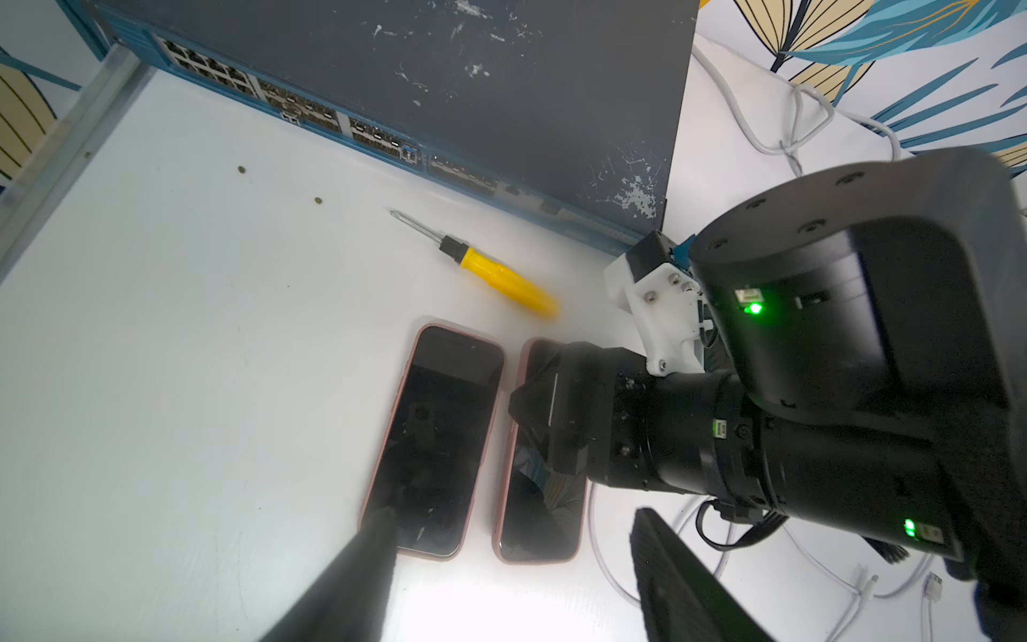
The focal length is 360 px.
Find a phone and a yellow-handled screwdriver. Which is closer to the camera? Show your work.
Phone: pixel (444, 411), depth: about 26.9 cm
Yellow-handled screwdriver: pixel (500, 277), depth: about 29.8 cm
Depths: 26.9 < 29.8
Closer to the camera: phone
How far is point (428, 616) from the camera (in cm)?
24.6
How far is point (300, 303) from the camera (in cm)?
27.0
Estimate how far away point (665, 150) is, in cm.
33.6
